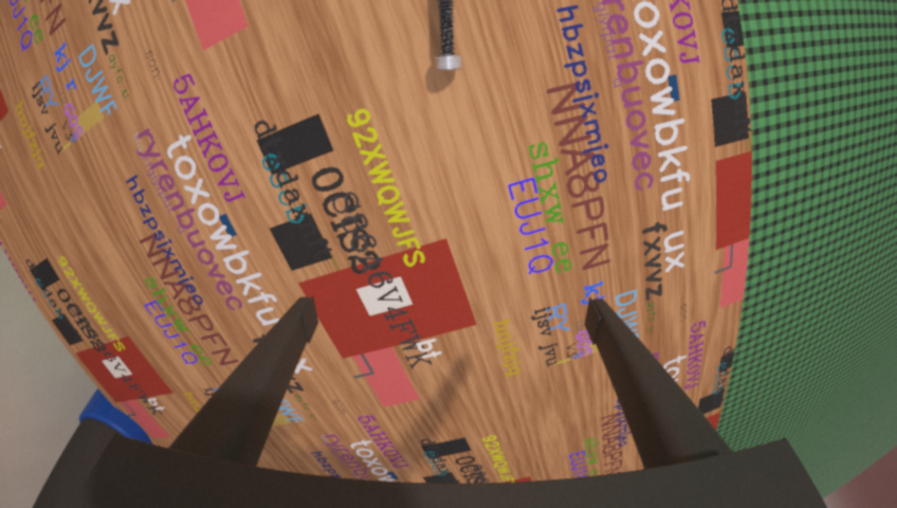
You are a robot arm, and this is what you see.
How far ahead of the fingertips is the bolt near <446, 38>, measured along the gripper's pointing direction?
6.6 cm.
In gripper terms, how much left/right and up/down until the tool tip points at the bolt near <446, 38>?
0.3 cm to the left, 10.3 cm up.
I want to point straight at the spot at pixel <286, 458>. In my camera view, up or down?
Down.
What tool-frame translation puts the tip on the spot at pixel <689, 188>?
14.4 cm to the right, 2.8 cm up, 8.4 cm forward.
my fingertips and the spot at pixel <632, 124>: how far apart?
14.1 cm.
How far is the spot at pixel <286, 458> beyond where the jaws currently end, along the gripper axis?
7.8 cm.
